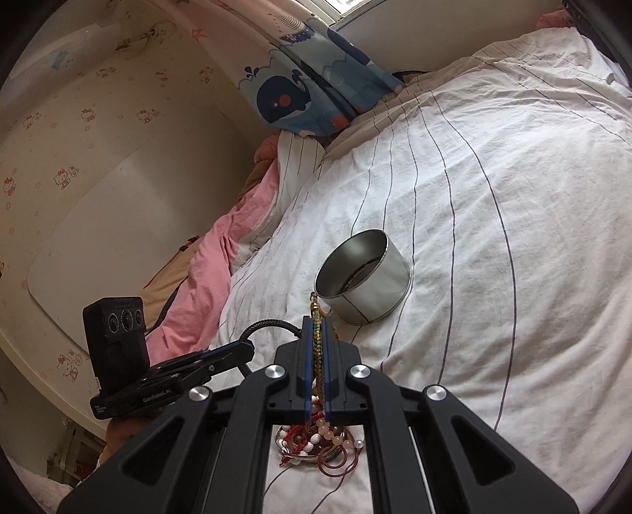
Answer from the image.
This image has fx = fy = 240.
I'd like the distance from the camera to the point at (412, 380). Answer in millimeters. 163 mm
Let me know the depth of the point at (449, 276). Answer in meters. 0.186 m
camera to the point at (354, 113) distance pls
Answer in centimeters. 80.4 cm
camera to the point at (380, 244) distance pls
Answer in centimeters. 27.1 cm
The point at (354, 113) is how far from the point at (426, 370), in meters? 0.930 m
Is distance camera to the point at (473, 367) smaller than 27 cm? yes
